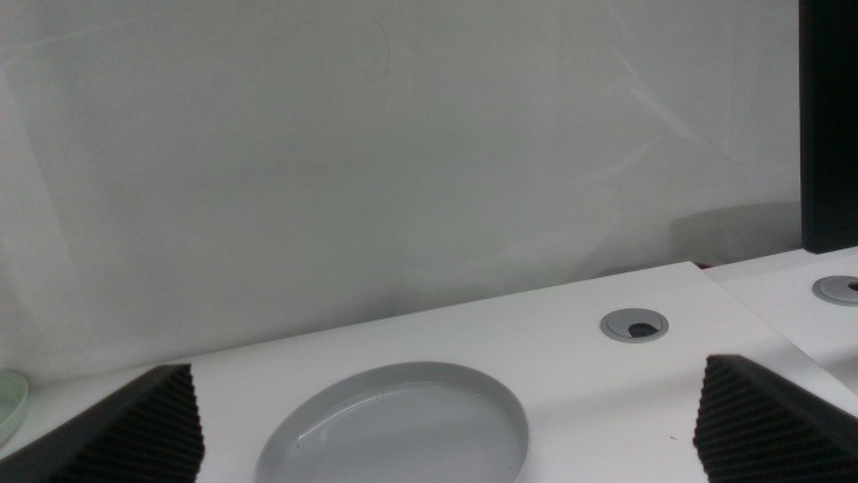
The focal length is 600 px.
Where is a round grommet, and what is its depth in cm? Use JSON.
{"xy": [637, 324], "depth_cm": 54.1}
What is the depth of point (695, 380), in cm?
45.3
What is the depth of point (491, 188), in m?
0.614
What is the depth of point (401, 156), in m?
0.585
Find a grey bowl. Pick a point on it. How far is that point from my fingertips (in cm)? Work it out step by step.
Where the fingertips would meet: pixel (457, 408), depth ≈ 11.9 cm
Grey bowl: pixel (396, 423), depth ≈ 45.8 cm
Forward = object depth - fingertip depth = 45.8 - 11.9 = 33.9 cm
Right of the fingertips ≈ -2.5 cm
Down from the fingertips ≈ 10.3 cm
Distance = sqrt(forward^2 + right^2 + down^2) = sqrt(33.9^2 + (-2.5)^2 + 10.3^2) = 35.5 cm
